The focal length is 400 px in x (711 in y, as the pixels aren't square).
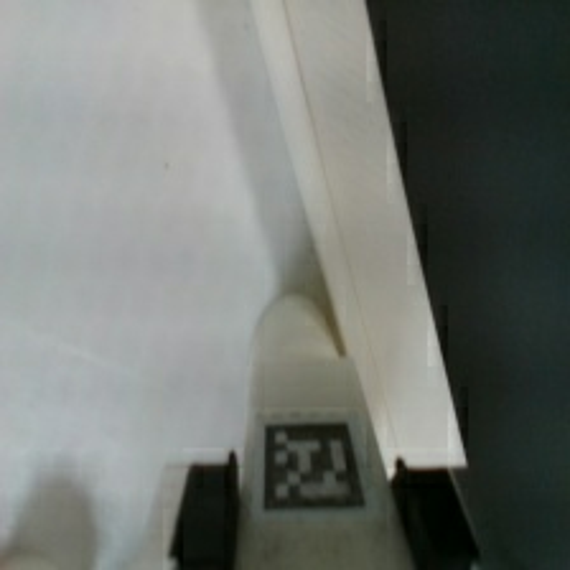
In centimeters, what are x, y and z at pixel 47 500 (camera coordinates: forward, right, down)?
(14.8, -8.9, 4.5)

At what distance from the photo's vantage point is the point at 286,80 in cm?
11.0

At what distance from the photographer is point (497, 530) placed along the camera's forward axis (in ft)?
0.589

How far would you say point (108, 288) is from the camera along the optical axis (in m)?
0.139

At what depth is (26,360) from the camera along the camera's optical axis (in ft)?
0.458

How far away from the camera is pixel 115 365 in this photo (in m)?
0.144

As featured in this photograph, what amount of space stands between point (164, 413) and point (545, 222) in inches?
6.05

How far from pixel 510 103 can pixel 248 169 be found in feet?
0.322

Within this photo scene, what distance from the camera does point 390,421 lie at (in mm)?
131

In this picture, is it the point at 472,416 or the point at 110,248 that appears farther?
the point at 472,416

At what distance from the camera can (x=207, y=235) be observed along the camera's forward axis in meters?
0.141

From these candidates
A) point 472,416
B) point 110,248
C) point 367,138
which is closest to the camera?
point 367,138

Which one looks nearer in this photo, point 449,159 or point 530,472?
point 449,159

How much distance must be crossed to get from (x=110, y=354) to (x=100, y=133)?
0.043m

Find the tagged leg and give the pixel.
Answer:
(311, 454)

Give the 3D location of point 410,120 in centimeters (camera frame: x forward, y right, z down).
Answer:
(14.6, 4.4, -3.2)

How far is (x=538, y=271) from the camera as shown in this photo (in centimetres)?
16.2
